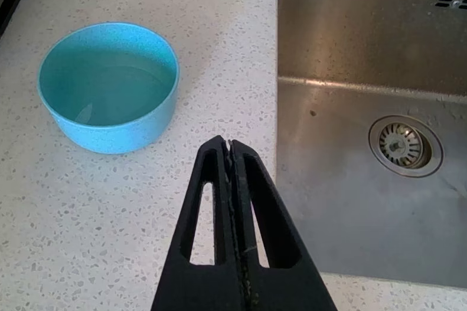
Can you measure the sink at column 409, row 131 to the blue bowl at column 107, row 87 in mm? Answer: 396 mm.
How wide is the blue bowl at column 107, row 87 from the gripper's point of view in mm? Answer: 111 mm.
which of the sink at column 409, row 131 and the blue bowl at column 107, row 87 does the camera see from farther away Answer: The sink.
